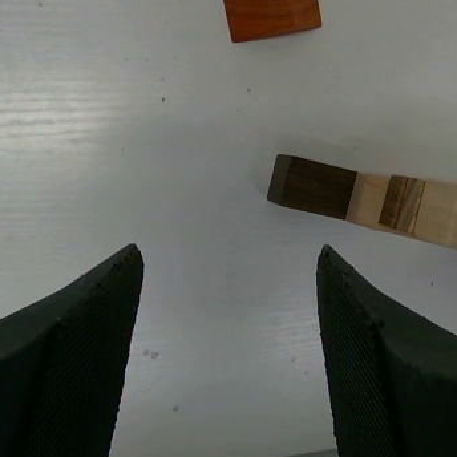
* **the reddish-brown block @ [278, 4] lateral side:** Right
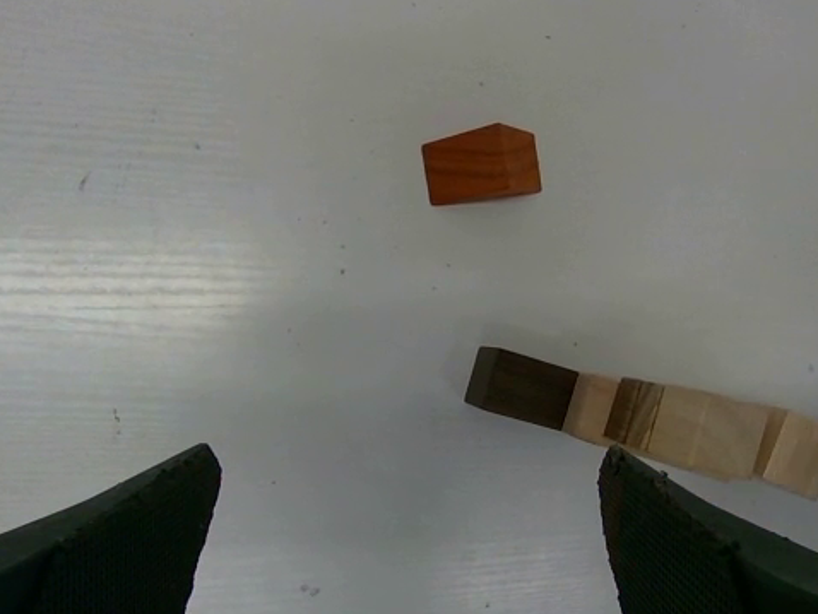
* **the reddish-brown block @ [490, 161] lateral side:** Right
